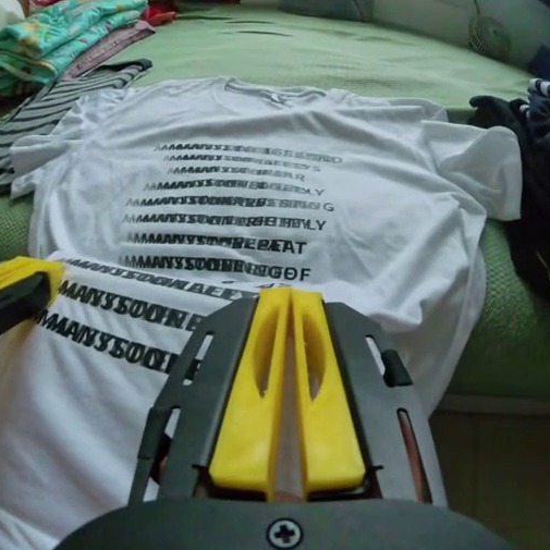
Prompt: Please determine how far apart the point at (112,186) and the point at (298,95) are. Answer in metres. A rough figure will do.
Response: 0.33m

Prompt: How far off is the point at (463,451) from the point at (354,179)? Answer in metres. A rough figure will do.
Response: 0.66m

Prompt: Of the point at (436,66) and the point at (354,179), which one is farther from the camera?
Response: the point at (436,66)

